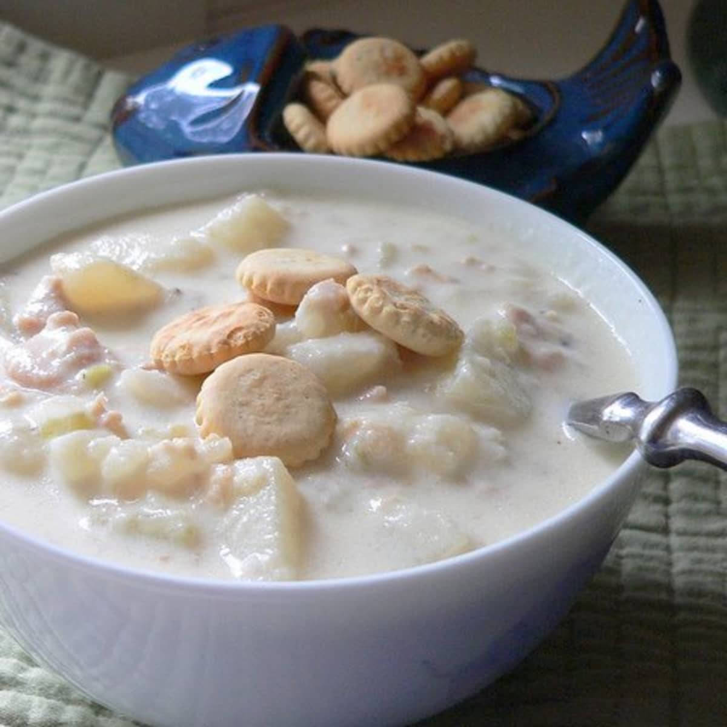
- What's the camera's distance to the chopped clam piece seen at [40, 305]?
A) 414 millimeters
B) 851 millimeters
C) 202 millimeters
D) 98 millimeters
- A
- Kindly provide the distance between the spot at [486, 455] and the spot at [199, 541].
A) 327 millimeters
B) 56 millimeters
C) 181 millimeters
D) 101 millimeters
- B
- What distance separates the round cracker seen at [266, 408] from the camera?
A) 570 millimeters
B) 244 millimeters
C) 373 millimeters
- C
- From this vantage point, how far off is the diced potato cube seen at [262, 522]?
A) 356 millimeters
B) 1231 millimeters
C) 2288 millimeters
D) 662 millimeters
- A
- Say how far the chopped clam piece seen at [40, 305] is from the diced potato cube seen at [262, 522].
A) 11 millimeters
B) 83 millimeters
C) 22 millimeters
D) 42 millimeters
- B
- What's the as-the-crow-flies distance from the round cracker seen at [266, 408] to the spot at [629, 363]?
A) 47 millimeters
B) 81 millimeters
C) 140 millimeters
D) 241 millimeters
- B
- The spot at [297, 557] is less than 600 millimeters from camera, true?
A) No
B) Yes
- B
